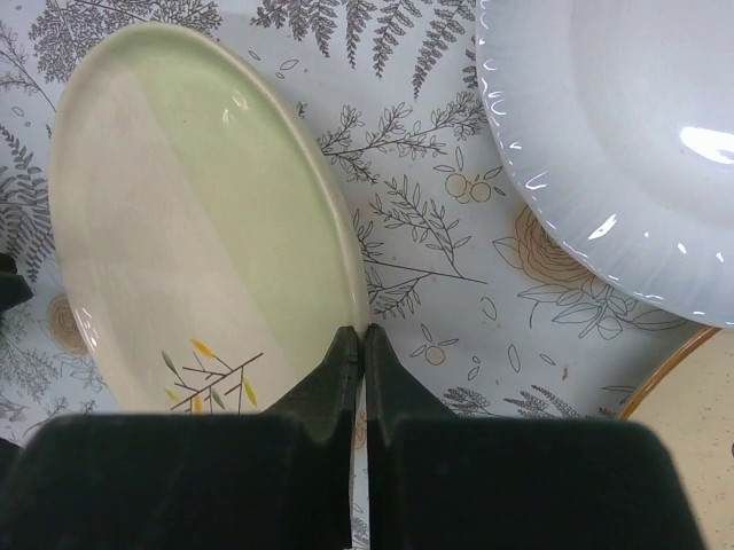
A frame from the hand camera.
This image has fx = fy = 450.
Find the distance between the spot at (403,141) and the camera. -> Approximately 190 millimeters.
Between the spot at (481,37) and the spot at (338,42), how far is it? -> Approximately 74 millimeters.
What's the depth to the spot at (514,463)? -> Approximately 32 millimeters.
Tell me the distance between the camera and the spot at (481,37). -> Approximately 137 millimeters.
Give me the direct distance from the spot at (403,141) to the spot at (514,463). -> Approximately 173 millimeters.
